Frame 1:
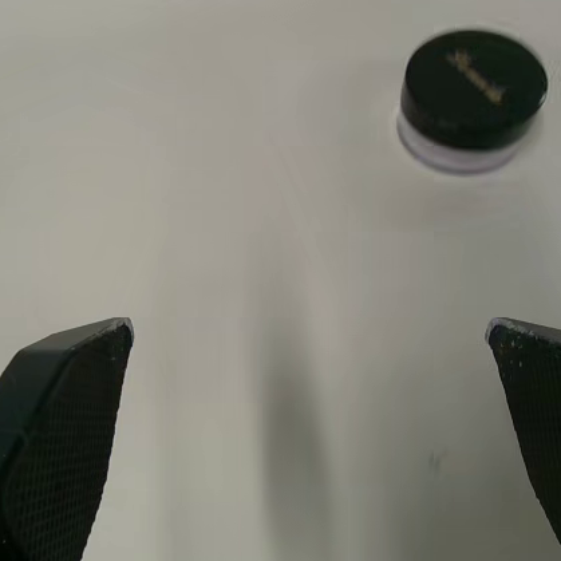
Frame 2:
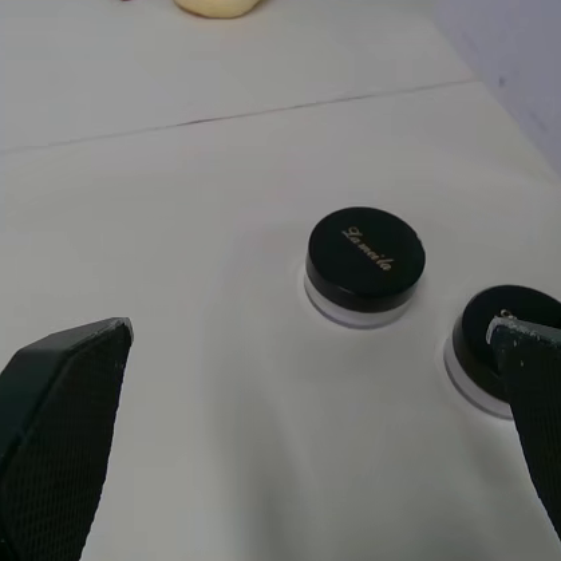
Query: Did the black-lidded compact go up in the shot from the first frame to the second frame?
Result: No.
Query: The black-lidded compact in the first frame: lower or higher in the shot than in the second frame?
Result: Higher.
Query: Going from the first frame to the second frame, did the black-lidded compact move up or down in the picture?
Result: Down.
